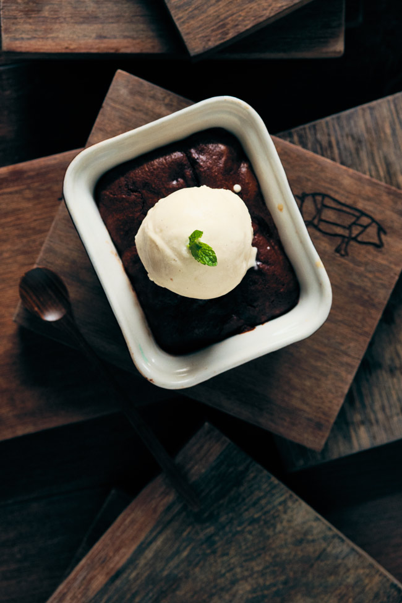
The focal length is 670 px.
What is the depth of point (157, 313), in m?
0.35
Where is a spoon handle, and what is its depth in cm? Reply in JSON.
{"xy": [132, 414], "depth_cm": 39.6}
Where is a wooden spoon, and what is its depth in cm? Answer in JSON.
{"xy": [60, 312], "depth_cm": 37.7}
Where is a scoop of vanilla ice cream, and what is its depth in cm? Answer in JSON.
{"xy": [216, 233], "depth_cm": 31.8}
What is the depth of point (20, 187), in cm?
40.7
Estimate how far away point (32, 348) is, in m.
0.42
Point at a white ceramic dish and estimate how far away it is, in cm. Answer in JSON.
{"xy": [120, 282], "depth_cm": 34.3}
